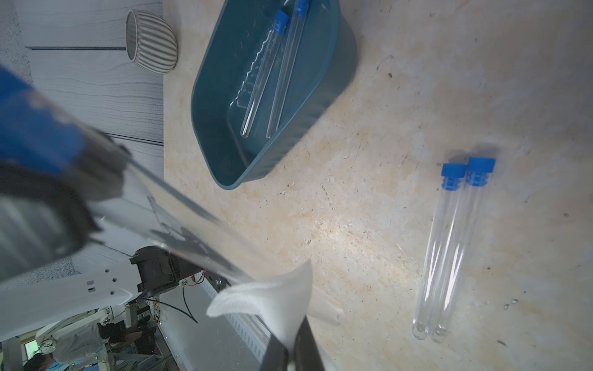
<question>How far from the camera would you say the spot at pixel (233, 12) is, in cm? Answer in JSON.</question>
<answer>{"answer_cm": 23.5}</answer>
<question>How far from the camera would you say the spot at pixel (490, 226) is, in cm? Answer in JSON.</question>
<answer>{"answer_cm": 16.5}</answer>
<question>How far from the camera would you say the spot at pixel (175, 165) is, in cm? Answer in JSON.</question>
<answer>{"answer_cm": 53.9}</answer>
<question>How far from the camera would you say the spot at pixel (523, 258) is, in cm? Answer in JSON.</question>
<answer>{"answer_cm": 15.5}</answer>
